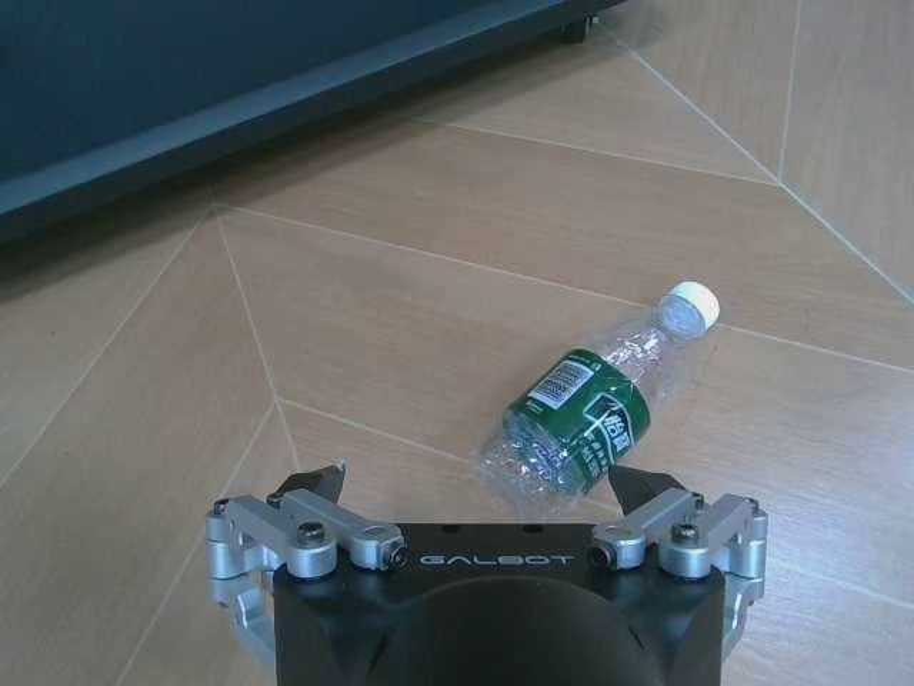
Q1. Tell me the width of the green label in the real world. [cm]
A1. 5.6 cm.

Q2. From the camera, how far is the green label? [cm]
A2. 28.2 cm.

